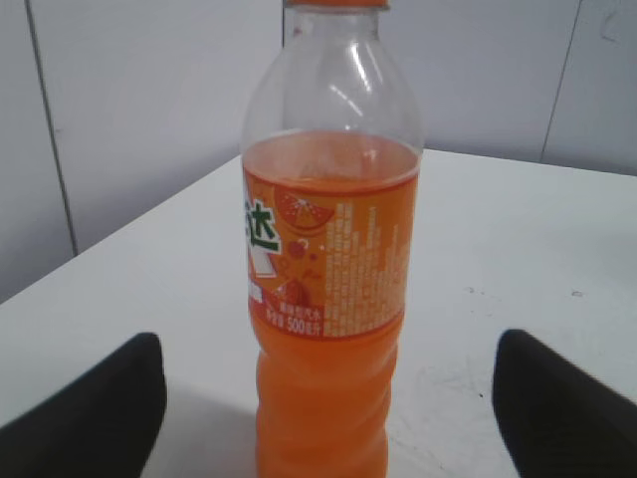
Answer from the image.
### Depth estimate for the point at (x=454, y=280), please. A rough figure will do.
approx. 15 in

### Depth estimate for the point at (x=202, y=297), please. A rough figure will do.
approx. 13 in

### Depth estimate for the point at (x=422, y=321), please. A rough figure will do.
approx. 13 in

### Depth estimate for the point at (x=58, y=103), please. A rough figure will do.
approx. 15 in

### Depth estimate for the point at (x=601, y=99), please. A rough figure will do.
approx. 26 in

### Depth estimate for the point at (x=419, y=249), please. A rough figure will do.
approx. 17 in

